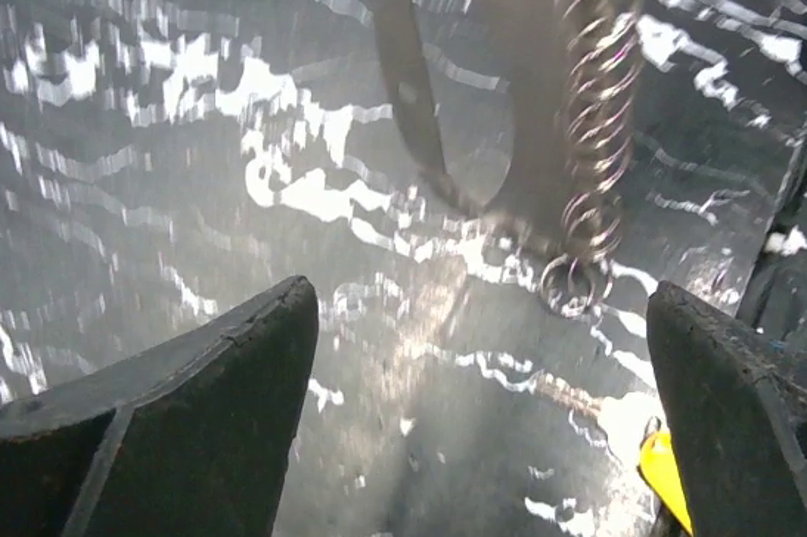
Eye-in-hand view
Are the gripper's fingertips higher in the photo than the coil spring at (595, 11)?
No.
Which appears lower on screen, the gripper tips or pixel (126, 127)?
In the camera image, the gripper tips appear lower than pixel (126, 127).
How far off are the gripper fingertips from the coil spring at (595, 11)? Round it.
Distance from the claw tips to the coil spring at (595, 11) is estimated at 3 inches.
